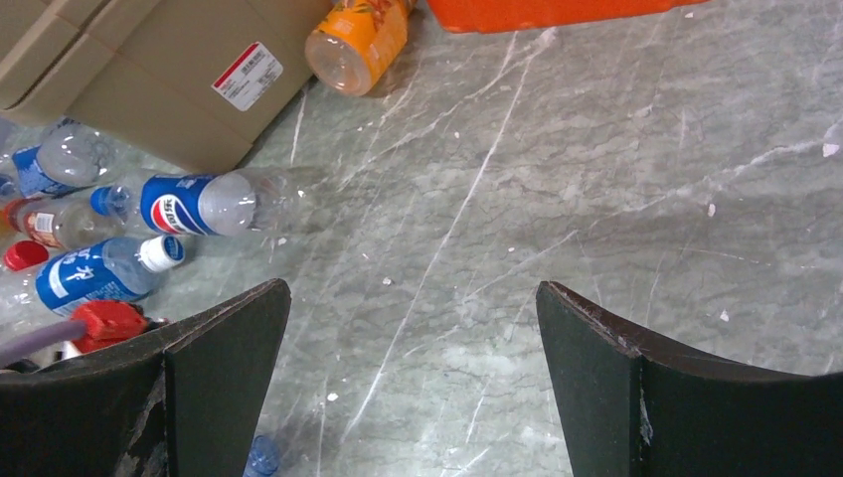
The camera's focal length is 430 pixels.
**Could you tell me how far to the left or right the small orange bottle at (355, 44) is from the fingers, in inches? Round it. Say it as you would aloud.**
Left by two inches

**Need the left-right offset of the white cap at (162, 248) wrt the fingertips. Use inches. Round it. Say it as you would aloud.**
Left by nine inches

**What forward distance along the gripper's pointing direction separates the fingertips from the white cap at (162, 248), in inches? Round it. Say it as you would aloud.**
Six inches

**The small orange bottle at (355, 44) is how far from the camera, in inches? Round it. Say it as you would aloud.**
Thirteen inches

